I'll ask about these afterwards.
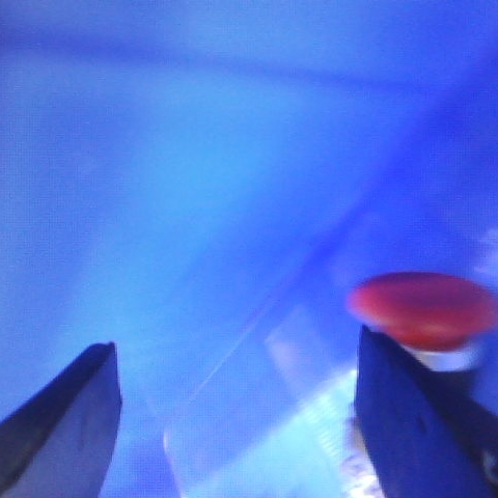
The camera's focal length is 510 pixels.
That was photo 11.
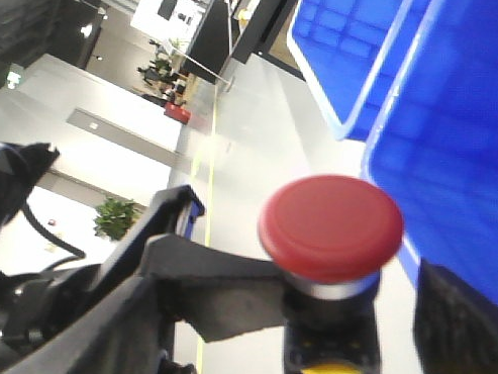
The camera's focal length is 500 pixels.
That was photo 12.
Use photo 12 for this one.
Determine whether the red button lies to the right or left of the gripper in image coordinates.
right
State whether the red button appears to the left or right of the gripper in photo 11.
right
